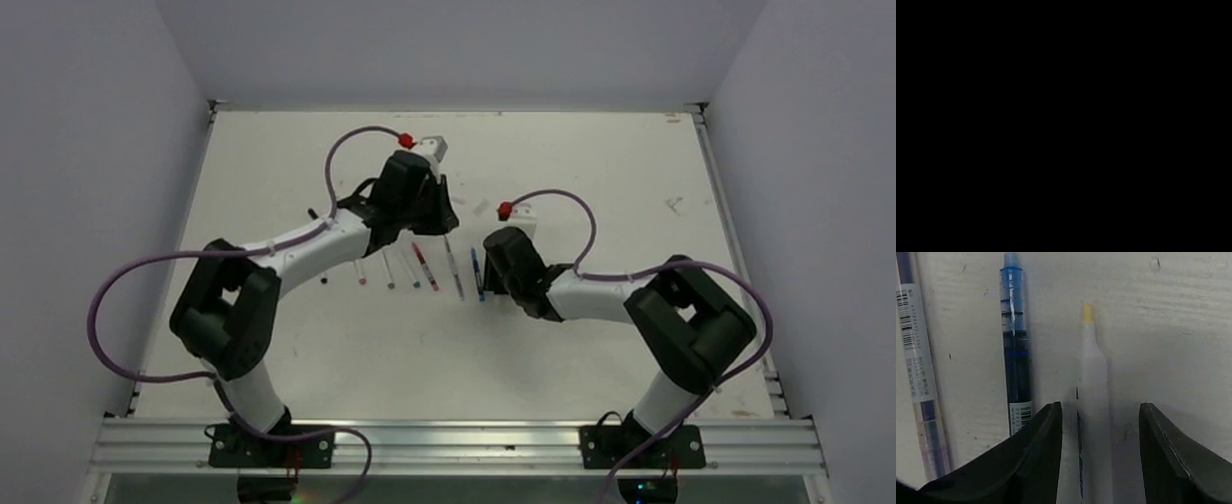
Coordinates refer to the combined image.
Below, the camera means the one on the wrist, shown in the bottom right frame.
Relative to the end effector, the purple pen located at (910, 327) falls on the left.
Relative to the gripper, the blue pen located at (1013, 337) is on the left.
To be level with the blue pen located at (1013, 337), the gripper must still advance 0.021 meters.
